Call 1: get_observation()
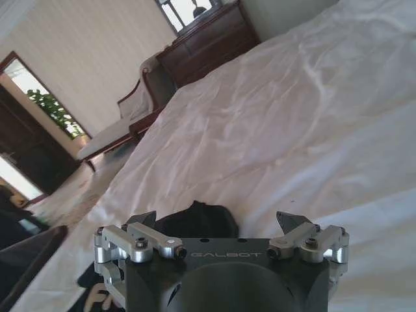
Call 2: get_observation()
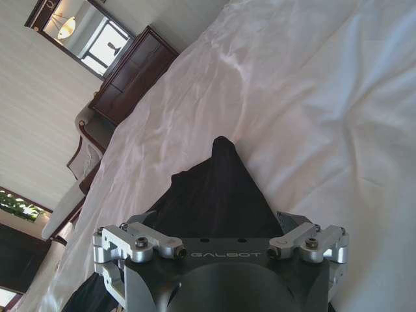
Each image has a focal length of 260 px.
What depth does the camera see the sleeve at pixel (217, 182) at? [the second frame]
I'd estimate 0.374 metres.
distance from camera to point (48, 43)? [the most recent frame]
I'd estimate 2.930 metres.
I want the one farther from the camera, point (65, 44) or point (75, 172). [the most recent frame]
It's point (75, 172).
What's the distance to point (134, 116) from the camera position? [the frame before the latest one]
It's roughly 3.314 metres from the lens.
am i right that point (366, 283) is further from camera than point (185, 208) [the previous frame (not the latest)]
no
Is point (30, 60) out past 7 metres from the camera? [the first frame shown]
no
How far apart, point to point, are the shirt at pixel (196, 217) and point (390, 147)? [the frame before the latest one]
They're about 0.354 metres apart.
